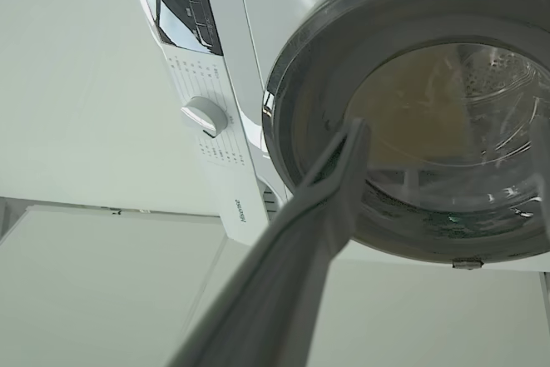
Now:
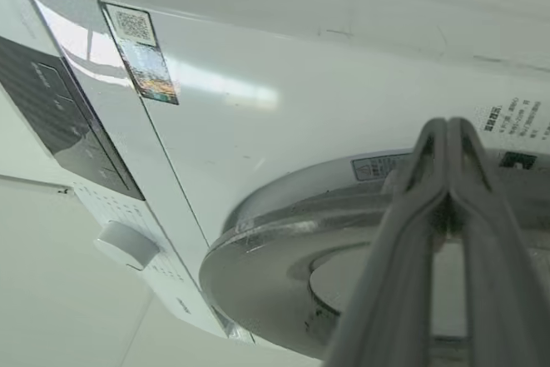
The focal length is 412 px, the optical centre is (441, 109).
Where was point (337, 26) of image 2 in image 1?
out of view
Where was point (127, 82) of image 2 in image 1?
out of view
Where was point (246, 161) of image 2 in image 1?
out of view
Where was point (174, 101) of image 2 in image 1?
out of view
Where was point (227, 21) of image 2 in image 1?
out of view
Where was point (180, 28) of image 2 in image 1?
out of view
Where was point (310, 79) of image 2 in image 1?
out of view
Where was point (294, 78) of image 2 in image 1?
out of view
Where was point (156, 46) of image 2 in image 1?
out of view
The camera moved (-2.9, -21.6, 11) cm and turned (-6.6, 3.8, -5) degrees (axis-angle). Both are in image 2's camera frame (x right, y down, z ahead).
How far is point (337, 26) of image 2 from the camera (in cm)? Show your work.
In image 1: out of view, so can't triangulate
Depth ≈ 22.9 cm
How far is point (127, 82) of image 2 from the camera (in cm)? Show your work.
In image 1: out of view, so can't triangulate
Depth ≈ 24.0 cm
